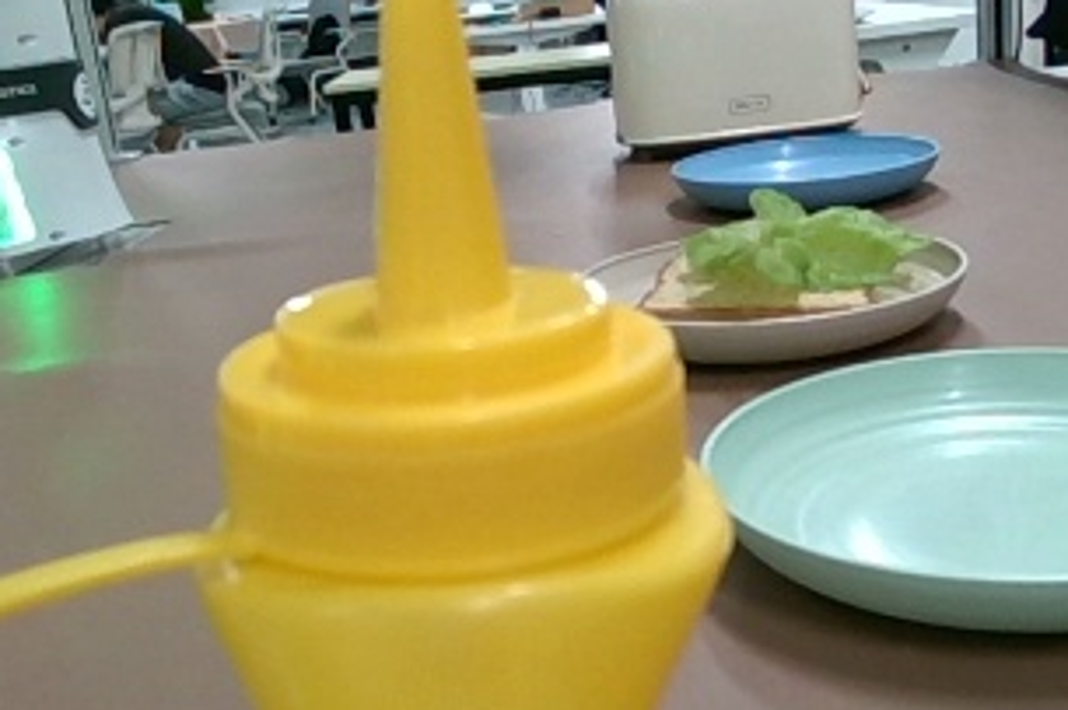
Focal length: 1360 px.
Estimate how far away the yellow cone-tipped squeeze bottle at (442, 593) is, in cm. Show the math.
Physical size ≈ 3.8 cm
Opposite edges: (241, 670), (709, 493)
Size in the image = √((709 − 241)² + (670 − 493)²) = 500 px
Depth = focal length × physical size / size in the image = 1360 × 3.8 / 500 = 10.3 cm
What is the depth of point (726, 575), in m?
0.412
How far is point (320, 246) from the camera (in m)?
1.000
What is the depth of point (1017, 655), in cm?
35.0
